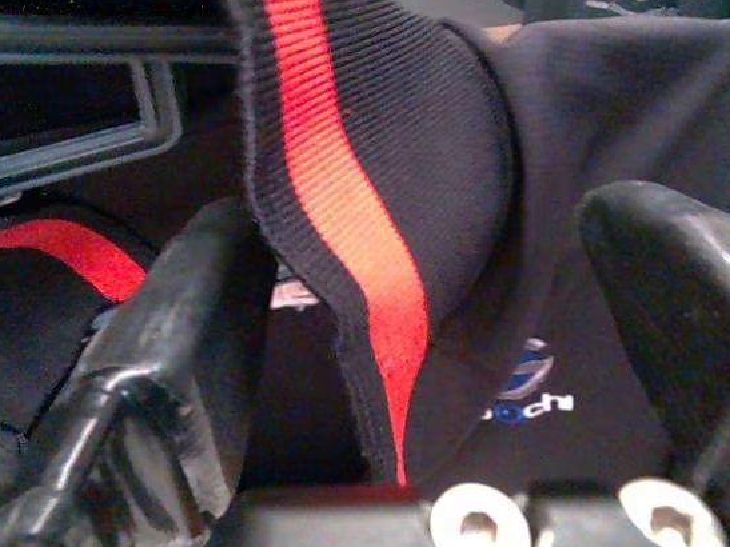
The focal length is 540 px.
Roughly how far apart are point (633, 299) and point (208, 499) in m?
0.068

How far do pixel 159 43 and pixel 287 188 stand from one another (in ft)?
0.103

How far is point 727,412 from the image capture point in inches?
2.41

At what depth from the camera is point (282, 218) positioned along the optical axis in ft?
0.240

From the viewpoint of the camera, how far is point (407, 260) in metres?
0.093

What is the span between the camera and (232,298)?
69 millimetres

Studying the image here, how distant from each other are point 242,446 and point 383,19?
66mm

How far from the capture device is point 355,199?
8.3 centimetres

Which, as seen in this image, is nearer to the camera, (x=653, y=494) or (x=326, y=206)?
(x=653, y=494)

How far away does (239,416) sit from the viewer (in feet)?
0.233

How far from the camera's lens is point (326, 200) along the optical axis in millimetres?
78

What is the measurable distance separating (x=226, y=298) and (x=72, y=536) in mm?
29

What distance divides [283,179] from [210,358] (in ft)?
0.084

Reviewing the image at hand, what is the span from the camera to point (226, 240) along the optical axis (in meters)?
0.071

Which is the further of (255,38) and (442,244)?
(442,244)

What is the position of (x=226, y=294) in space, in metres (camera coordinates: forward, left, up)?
(0.067, 0.017, -0.002)

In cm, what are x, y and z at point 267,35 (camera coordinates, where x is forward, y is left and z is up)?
(6.3, 1.2, 2.9)

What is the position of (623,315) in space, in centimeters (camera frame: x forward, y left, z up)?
(8.5, -4.2, -0.7)

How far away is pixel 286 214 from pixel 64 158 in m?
0.056

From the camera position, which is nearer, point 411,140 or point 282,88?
point 282,88

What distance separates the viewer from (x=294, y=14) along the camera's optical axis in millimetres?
65
